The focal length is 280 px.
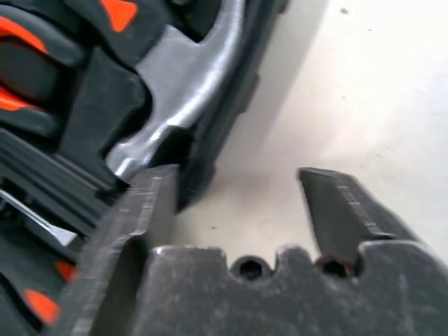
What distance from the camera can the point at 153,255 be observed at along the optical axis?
6.2 cm

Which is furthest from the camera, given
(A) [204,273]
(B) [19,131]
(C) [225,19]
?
(B) [19,131]

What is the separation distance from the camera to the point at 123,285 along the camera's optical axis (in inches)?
2.56

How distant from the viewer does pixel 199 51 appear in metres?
0.102

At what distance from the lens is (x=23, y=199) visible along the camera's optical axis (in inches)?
5.47

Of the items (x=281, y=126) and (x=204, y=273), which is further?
(x=281, y=126)

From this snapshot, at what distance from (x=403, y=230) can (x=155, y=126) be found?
0.087 metres

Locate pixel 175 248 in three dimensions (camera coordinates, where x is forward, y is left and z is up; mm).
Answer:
(63, 10, -19)

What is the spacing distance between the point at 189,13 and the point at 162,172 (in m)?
0.064

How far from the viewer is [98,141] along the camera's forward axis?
12.2 cm

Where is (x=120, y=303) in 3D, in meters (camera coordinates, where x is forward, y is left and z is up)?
(0.064, 0.023, -0.032)

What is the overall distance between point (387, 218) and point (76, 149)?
0.405 feet

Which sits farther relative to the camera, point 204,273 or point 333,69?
point 333,69

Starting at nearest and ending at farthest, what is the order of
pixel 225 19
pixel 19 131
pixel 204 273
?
pixel 204 273 → pixel 225 19 → pixel 19 131

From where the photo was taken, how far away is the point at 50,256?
0.138 metres

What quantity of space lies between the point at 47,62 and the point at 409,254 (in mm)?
151

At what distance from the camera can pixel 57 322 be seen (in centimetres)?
5.3

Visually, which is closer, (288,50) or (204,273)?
(204,273)

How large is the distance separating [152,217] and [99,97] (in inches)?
3.03

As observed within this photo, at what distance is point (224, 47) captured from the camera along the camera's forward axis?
10.0 centimetres

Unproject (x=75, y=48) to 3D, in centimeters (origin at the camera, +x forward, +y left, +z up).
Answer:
(11.9, 6.2, 5.1)

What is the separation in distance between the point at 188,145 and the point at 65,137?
0.061 meters

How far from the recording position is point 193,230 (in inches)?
5.37
